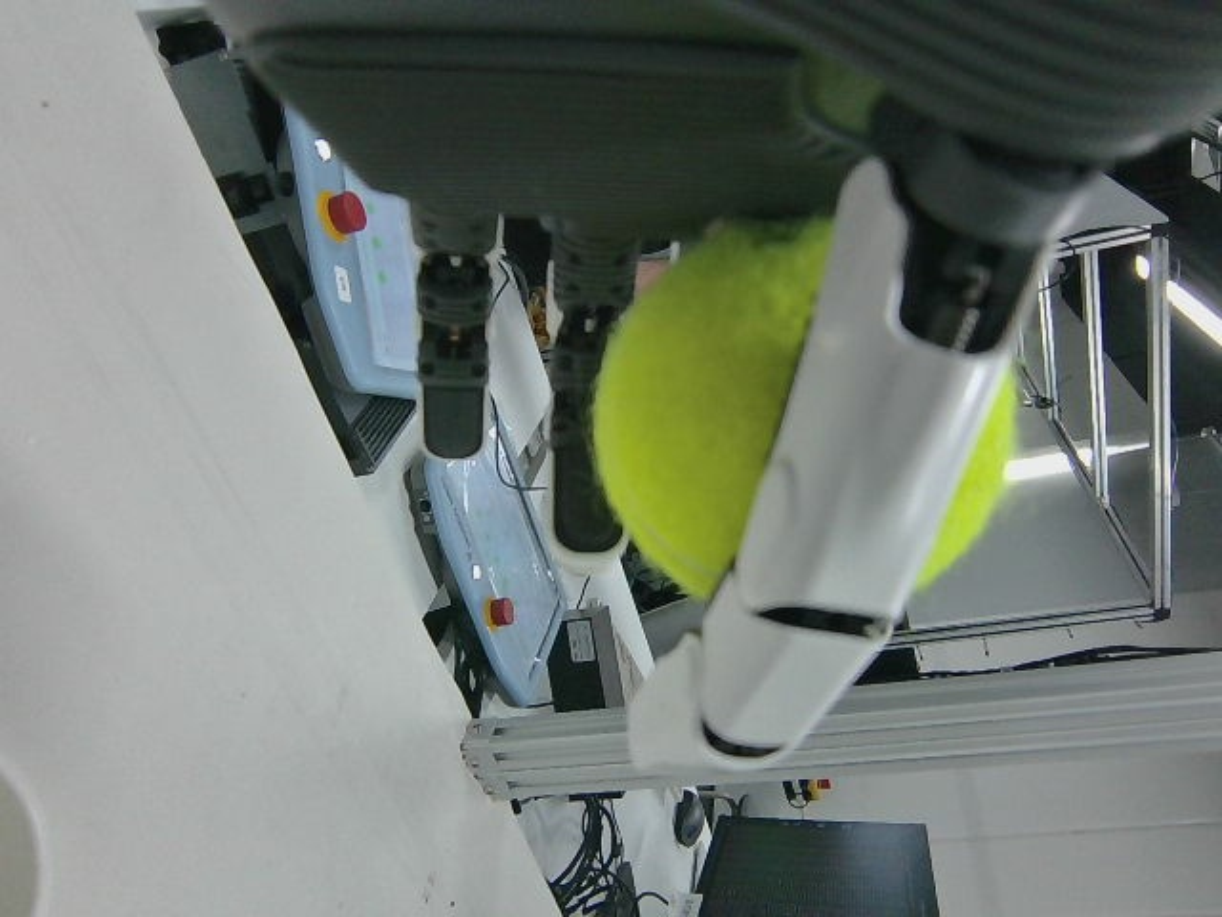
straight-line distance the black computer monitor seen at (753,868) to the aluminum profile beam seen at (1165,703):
0.839 metres
